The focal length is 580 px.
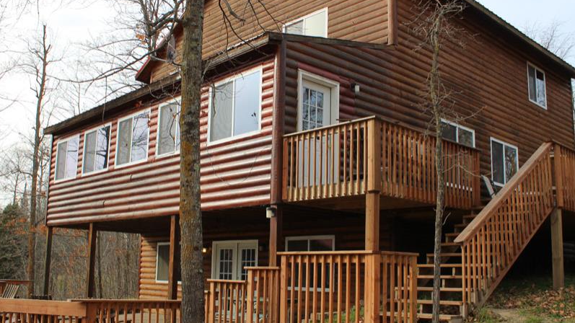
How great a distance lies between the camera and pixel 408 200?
33.2 feet

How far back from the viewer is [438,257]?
7757 millimetres

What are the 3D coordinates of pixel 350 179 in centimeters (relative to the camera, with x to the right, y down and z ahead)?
(101, 30, 950)

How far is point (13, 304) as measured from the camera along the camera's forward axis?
28.0 ft

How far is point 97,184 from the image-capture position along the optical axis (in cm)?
1591

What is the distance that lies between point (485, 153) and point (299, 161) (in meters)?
7.36

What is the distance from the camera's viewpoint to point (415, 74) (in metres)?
14.1

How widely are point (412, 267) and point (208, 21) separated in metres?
13.2

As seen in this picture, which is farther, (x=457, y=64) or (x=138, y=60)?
(x=457, y=64)

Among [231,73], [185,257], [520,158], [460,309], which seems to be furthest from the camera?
[520,158]

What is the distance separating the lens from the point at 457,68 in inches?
601

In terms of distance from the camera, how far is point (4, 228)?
30.2m

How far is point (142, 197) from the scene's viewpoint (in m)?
14.0

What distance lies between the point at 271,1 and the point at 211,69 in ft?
19.2

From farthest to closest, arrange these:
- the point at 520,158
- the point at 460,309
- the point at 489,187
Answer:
the point at 520,158 > the point at 489,187 > the point at 460,309

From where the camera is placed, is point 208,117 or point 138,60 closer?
point 138,60

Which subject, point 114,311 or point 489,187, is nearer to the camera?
point 114,311

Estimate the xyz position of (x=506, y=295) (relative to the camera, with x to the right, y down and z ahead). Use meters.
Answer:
(4.16, 2.55, 11.25)

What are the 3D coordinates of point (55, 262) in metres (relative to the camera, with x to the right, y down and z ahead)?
(-14.20, 6.17, 35.30)

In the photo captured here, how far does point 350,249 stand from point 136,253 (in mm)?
20265

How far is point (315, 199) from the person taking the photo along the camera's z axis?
9.93 metres

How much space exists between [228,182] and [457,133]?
653 centimetres

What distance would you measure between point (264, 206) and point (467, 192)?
4.01m
